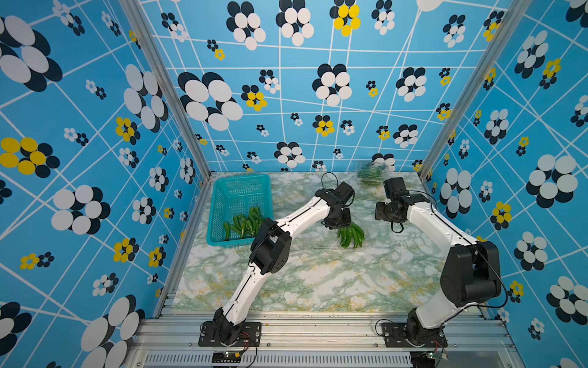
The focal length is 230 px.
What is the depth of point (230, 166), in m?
1.252
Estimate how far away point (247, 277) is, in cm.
61.9
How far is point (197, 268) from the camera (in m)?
0.906
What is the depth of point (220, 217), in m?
1.000
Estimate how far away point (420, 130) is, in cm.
105.8
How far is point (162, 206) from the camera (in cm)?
88.7
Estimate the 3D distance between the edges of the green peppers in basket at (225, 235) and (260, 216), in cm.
17.2
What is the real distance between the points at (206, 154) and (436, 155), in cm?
117.0
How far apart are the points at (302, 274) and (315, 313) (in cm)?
14.2
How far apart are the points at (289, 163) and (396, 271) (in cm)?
73.1
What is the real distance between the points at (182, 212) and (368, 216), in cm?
86.4
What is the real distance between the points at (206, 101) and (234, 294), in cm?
76.8
